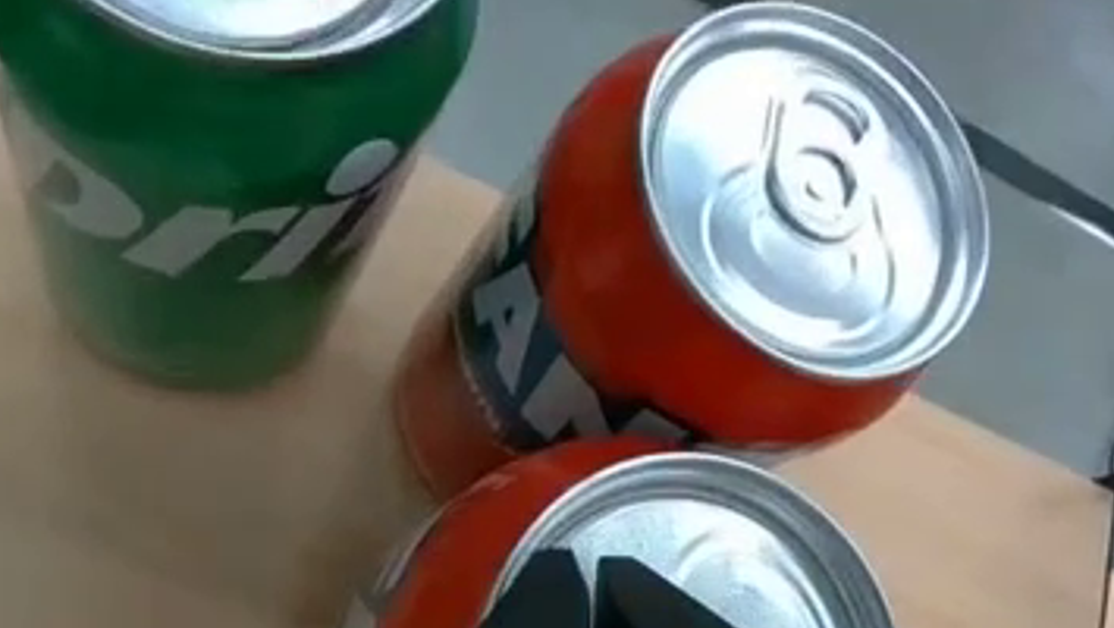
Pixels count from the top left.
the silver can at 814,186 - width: 5 cm
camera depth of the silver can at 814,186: 14 cm
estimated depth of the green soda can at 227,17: 11 cm
